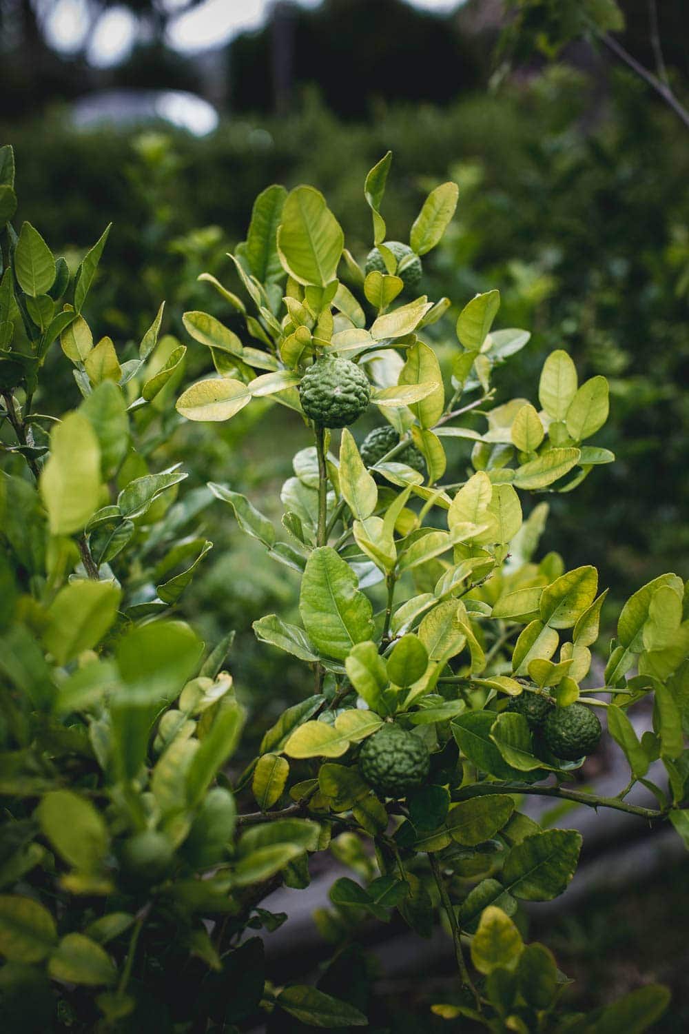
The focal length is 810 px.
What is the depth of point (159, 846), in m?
0.439
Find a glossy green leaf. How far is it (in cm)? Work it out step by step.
Location: (72, 475)
Endpoints: (66, 533), (76, 413)
Apparent span = sqrt((76 - 66)**2 + (533 - 413)**2) = 120 px
Real span ~ 6.6 cm
Depth = focal length * real span / apparent span = 810 * 6.6 / 120 = 44.5 cm
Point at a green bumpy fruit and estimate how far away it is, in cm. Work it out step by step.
Location: (393, 761)
Endpoints: (362, 748), (426, 777)
Apparent span = sqrt((426 - 362)**2 + (777 - 748)**2) = 70 px
Real span ~ 4.8 cm
Depth = focal length * real span / apparent span = 810 * 4.8 / 70 = 55.5 cm
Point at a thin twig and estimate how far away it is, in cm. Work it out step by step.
Location: (560, 794)
Endpoints: (455, 792), (665, 813)
Apparent span = sqrt((665 - 455)**2 + (813 - 792)**2) = 211 px
Real span ~ 15.8 cm
Depth = focal length * real span / apparent span = 810 * 15.8 / 211 = 60.7 cm
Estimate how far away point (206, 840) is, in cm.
47.0
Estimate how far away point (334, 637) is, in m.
0.594
